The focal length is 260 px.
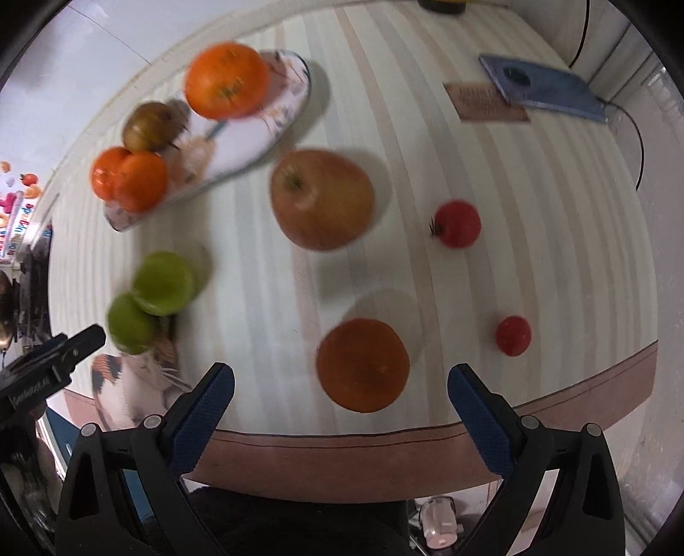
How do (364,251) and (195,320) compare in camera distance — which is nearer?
(364,251)

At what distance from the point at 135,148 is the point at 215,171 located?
111mm

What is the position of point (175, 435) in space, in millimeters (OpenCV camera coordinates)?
(-49, 43, 58)

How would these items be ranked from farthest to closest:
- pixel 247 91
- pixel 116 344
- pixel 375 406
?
1. pixel 116 344
2. pixel 247 91
3. pixel 375 406

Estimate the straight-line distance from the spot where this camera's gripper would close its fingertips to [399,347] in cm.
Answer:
3.3

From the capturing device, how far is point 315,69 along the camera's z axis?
7.57 inches

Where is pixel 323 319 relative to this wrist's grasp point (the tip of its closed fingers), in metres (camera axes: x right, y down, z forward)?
(-0.013, -0.016, 0.055)

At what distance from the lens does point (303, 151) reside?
13.2cm

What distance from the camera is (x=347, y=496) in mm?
177

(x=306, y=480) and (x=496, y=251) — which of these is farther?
(x=306, y=480)

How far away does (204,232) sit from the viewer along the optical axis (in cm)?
20.8

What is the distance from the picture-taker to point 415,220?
17.4 cm

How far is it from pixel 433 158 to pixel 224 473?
341mm

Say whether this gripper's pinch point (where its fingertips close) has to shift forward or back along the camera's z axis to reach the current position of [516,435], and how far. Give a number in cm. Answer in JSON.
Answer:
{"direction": "back", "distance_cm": 7.3}

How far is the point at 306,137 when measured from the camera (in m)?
0.191

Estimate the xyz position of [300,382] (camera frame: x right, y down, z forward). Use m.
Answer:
(-0.030, 0.068, 0.187)

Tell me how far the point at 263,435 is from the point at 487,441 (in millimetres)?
184

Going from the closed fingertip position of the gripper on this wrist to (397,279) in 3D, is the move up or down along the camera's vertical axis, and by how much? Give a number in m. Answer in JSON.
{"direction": "up", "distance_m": 0.044}

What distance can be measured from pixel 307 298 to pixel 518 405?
0.182 m

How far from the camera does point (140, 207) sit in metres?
0.188

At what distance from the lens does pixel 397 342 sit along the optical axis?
141mm

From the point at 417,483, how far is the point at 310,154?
0.807ft

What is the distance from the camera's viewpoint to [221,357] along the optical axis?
0.660ft

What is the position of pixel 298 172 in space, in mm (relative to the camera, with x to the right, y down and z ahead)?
(-22, -62, 128)

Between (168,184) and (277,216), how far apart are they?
0.168 metres

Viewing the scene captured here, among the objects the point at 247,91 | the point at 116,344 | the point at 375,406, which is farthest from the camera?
the point at 116,344

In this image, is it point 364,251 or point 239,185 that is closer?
point 364,251
